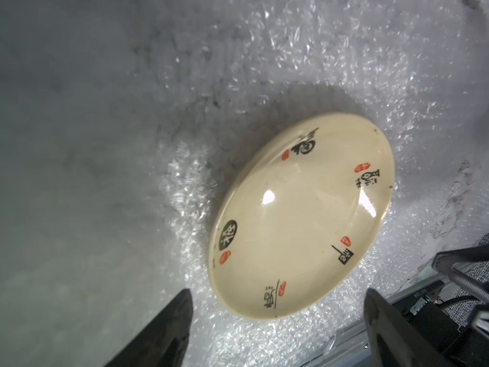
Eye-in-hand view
Estimate the distance between the camera and the plate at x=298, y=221. Reply in plain English. Seen from the camera, the plate lies at a depth of 156 millimetres.
Where's the plate relative to the claw, left or right? Reply in plain English. The lateral correction needed for the plate is to the right.
